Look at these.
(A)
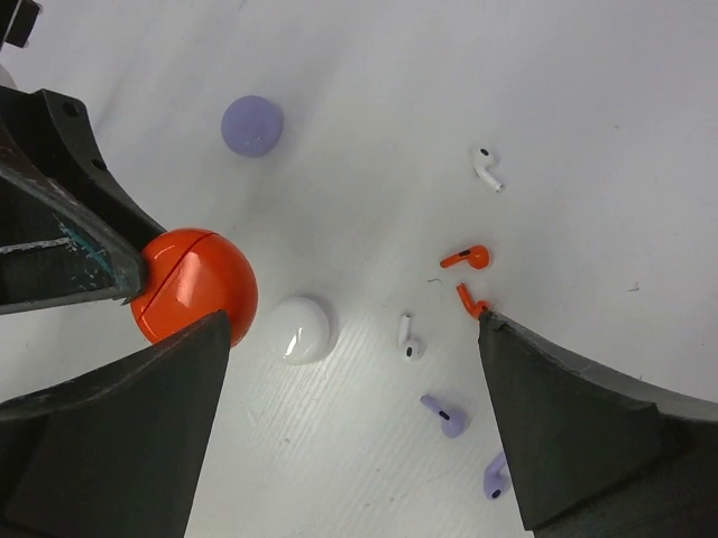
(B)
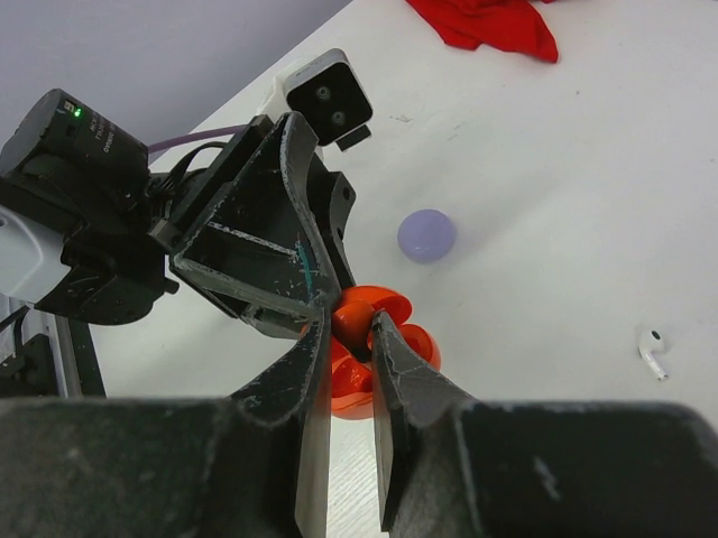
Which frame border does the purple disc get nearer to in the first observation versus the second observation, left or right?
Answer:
left
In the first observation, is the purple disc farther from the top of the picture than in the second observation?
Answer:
no
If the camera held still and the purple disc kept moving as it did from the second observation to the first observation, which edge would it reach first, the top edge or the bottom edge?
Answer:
the top edge
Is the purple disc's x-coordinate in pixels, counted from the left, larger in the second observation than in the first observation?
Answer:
yes
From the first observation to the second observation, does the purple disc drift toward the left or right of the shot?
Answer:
right
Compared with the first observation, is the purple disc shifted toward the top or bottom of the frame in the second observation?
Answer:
bottom
